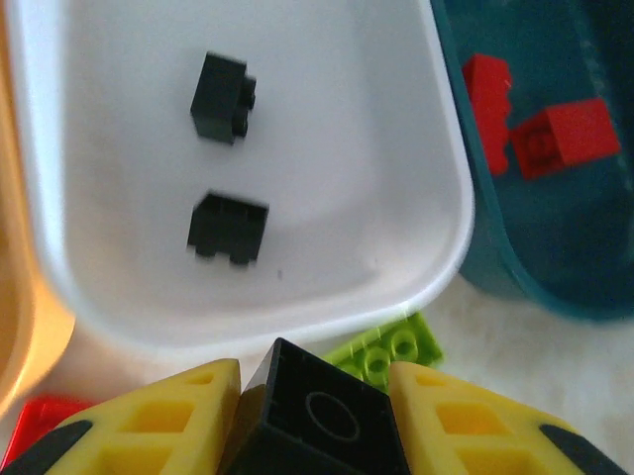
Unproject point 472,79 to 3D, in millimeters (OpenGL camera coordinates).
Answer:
(85, 85, -204)

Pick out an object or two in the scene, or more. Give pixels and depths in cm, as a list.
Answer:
- black brick (319, 421): 7.2 cm
- white bin (347, 148): 21.8 cm

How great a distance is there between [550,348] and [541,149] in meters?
0.116

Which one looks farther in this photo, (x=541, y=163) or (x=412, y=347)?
(x=541, y=163)

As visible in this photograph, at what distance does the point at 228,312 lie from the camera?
196mm

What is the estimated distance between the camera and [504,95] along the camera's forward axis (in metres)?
0.206

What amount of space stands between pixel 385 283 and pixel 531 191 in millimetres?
134

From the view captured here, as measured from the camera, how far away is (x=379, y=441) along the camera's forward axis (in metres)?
0.073

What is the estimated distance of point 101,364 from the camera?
184 mm

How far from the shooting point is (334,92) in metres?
0.221

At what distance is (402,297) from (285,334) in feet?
0.153

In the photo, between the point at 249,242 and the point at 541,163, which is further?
the point at 541,163

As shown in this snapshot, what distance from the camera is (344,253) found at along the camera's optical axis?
0.689 ft

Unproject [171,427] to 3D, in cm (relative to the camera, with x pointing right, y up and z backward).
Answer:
(-2.6, -3.5, -7.2)

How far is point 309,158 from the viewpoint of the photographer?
214 mm

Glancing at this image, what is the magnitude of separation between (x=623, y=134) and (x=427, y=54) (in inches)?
6.78

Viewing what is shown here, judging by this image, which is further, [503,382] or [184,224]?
[503,382]

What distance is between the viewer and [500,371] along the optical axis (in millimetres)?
219
